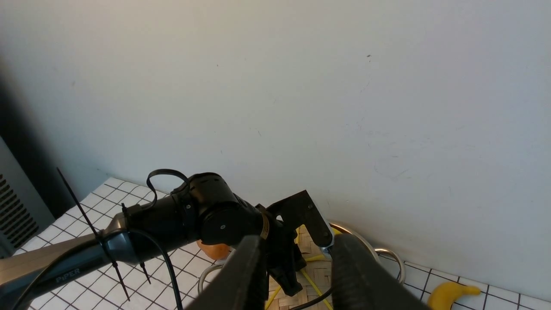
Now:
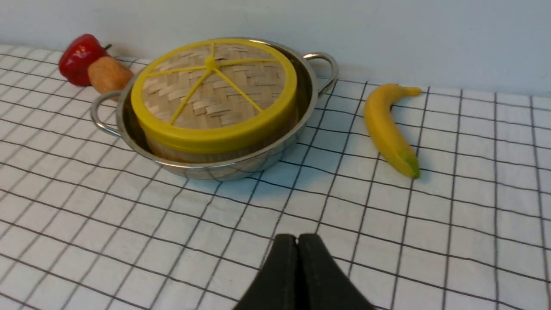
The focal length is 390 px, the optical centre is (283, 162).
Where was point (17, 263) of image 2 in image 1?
out of view
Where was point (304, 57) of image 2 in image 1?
[376, 250]
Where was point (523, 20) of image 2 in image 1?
out of view
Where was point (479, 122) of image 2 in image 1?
out of view
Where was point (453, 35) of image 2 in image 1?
[511, 252]
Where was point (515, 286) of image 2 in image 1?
out of view
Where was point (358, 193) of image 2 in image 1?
out of view
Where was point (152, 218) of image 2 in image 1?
out of view
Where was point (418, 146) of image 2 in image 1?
out of view
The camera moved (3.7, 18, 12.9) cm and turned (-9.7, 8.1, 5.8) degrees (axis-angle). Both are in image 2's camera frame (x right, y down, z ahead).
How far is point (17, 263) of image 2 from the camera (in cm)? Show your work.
Match in image 1: out of view, so can't triangulate
Estimated depth ≈ 48.5 cm
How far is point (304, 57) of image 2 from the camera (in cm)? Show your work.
Match in image 1: (376, 250)
Lens distortion: small
Corrected for the turn = (376, 250) rotated by (9.7, -8.1, -5.8) degrees = (323, 175)
Disparity in y = 175 - 57 = 118 px
Pixels from centre = 175 - 162 = 13 px
Depth = (focal length × move down - pixels from centre × move ahead) / disparity = (390 × 18 - 13 × 12.9) / 118 = (7020 - 167.7) / 118 = 6852.3 / 118 = 58.1 cm
